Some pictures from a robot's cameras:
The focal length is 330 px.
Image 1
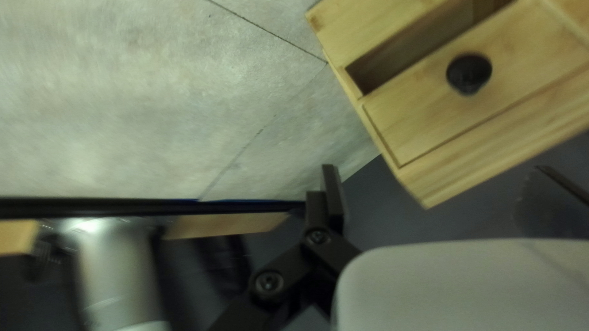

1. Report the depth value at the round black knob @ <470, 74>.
As far as I can tell, the round black knob @ <470, 74> is 237 mm from the camera.
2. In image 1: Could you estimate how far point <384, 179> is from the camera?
The camera is separated from point <384, 179> by 668 mm.
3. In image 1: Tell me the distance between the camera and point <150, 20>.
From where the picture was taken, point <150, 20> is about 252 mm away.
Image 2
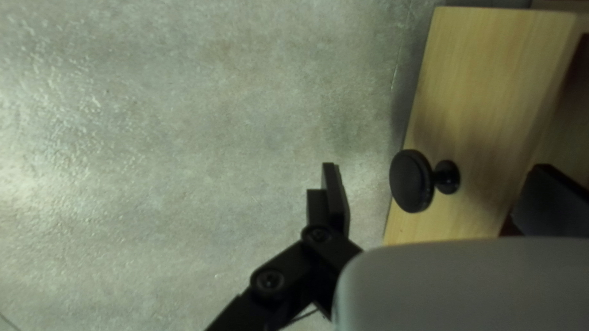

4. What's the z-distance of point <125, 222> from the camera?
The distance between the lens and point <125, 222> is 173 mm.
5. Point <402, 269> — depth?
The estimated depth of point <402, 269> from the camera is 75 mm.
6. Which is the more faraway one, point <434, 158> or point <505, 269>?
Of point <434, 158> and point <505, 269>, the camera is farther from point <434, 158>.
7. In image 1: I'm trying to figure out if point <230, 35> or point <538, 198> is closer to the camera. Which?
Comparing how far point <230, 35> and point <538, 198> are from the camera, the nearer is point <538, 198>.
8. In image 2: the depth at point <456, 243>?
Point <456, 243> has a depth from the camera of 82 mm.
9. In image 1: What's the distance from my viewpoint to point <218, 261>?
The estimated depth of point <218, 261> from the camera is 896 mm.
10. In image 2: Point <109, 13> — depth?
The range from the camera to point <109, 13> is 132 mm.
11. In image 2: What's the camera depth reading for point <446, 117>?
The estimated depth of point <446, 117> from the camera is 162 mm.
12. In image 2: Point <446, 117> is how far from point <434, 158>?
The real-world distance between point <434, 158> and point <446, 117> is approximately 22 mm.
